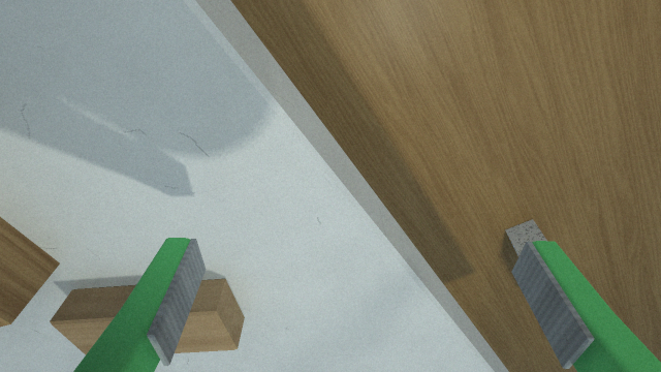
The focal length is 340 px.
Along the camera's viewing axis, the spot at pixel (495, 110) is 111.7 cm out.
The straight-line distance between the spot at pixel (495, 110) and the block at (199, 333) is 117.6 cm.
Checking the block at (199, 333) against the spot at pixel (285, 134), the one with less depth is the spot at pixel (285, 134).
